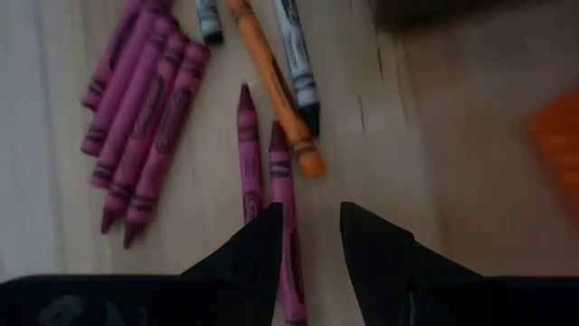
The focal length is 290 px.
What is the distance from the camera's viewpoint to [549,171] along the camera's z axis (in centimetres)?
10.7

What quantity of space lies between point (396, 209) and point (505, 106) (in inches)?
2.22

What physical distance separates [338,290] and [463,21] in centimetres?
11.6

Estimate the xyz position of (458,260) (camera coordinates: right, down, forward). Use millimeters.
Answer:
(64, 36, 111)

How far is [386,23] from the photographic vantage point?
116mm

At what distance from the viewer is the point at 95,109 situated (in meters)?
0.127

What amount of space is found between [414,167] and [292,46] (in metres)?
0.068

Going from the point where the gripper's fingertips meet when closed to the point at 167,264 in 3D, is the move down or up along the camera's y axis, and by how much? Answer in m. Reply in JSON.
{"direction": "down", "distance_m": 0.024}

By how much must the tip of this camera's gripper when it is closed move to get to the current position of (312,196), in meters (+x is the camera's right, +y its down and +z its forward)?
(-0.002, -0.006, 0.009)

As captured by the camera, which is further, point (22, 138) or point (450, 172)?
point (22, 138)

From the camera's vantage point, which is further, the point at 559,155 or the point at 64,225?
the point at 64,225

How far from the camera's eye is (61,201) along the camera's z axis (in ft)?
0.437

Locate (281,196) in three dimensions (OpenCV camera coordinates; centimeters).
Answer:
(-0.4, 1.2, 11.5)

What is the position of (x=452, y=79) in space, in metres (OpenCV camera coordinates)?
(0.062, -0.033, 0.112)

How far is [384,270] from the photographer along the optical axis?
0.236ft

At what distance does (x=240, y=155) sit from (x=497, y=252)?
0.105 meters

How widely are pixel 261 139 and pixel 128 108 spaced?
59 mm

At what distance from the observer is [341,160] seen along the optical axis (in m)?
0.117

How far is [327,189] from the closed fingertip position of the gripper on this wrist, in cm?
1.3

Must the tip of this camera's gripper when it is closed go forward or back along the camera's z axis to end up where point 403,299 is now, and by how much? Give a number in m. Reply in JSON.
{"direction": "back", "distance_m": 0.046}

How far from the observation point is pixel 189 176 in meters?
0.125

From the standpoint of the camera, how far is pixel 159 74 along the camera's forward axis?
12.2 centimetres

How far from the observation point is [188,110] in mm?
126

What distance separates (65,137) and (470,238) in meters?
0.179
